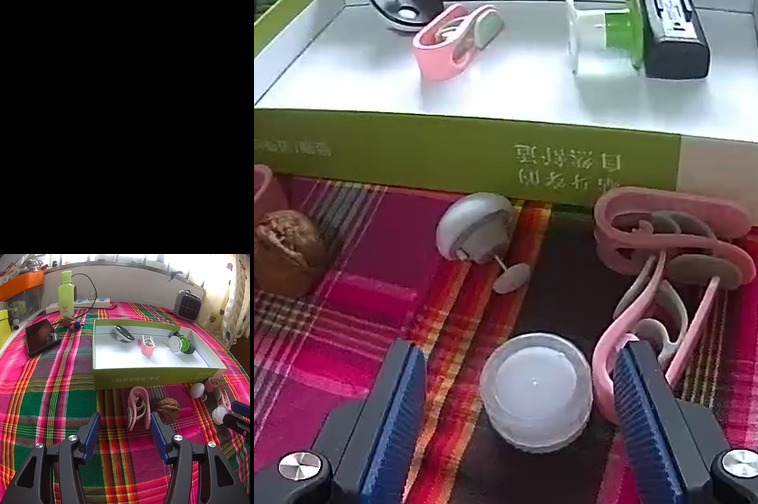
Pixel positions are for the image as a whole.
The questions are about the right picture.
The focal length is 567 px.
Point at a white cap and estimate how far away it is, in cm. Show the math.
Position in the image: (537, 394)
Edge pixels: (479, 393), (591, 393)
Apparent size = 591 - 479 = 112 px
True size: about 2.8 cm
Depth = focal length * true size / apparent size = 567 * 2.8 / 112 = 14.2 cm
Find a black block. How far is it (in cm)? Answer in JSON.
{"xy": [671, 27], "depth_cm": 21.9}
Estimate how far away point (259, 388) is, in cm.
16.0
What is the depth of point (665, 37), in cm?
21.5
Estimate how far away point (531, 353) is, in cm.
13.9
